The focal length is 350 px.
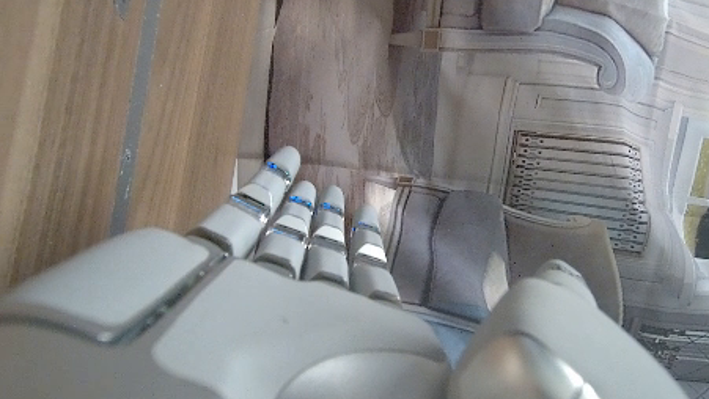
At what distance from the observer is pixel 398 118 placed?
0.50 meters

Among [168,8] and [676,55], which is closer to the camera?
[168,8]

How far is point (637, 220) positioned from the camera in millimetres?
427

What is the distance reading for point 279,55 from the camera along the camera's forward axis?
50.0 centimetres

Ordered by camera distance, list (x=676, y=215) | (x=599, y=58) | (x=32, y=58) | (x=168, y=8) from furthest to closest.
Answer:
(x=676, y=215)
(x=599, y=58)
(x=168, y=8)
(x=32, y=58)

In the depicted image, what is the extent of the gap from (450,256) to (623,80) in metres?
0.31

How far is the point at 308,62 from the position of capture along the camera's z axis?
19.52 inches

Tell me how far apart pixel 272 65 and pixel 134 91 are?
0.952ft

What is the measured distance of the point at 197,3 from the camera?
0.31 m

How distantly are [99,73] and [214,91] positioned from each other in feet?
0.59

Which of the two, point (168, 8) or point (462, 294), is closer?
point (168, 8)

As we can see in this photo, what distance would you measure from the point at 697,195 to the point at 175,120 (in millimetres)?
678

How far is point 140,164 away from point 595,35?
0.52 meters

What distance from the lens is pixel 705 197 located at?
1.560ft

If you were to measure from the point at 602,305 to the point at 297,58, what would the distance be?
53.9 centimetres

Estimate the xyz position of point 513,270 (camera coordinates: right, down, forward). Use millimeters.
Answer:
(237, 98, 499)

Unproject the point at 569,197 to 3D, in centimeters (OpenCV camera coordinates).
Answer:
(29.1, -0.3, 44.6)

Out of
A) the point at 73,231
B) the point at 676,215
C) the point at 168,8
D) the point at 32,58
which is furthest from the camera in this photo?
the point at 676,215

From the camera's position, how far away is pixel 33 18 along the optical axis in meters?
0.16

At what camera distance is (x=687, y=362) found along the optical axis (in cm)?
46.0

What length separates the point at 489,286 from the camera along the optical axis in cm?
49.0

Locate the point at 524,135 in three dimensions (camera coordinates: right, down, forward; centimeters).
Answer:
(22.8, -7.9, 44.8)

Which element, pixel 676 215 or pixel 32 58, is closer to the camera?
pixel 32 58
